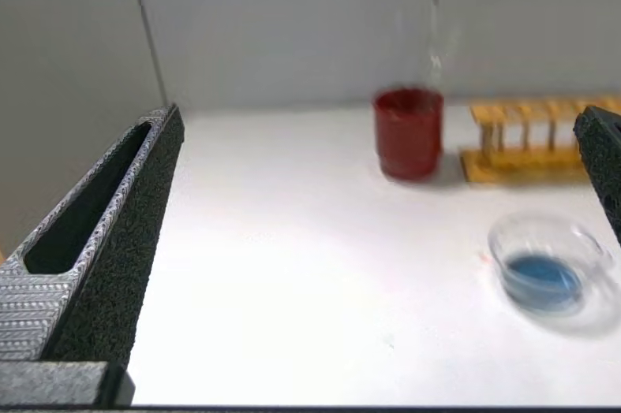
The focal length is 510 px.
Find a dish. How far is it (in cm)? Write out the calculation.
Pixel: (573, 236)
Opposite edges: (502, 218), (582, 297)
Span in the image = sqrt((582 - 502)**2 + (297 - 218)**2) = 112 px
Actual span ~ 9.7 cm
Distance = focal length * actual span / span in the image = 510 * 9.7 / 112 = 44.2 cm
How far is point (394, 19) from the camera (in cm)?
71.0
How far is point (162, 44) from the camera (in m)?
0.738
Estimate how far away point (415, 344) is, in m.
0.386
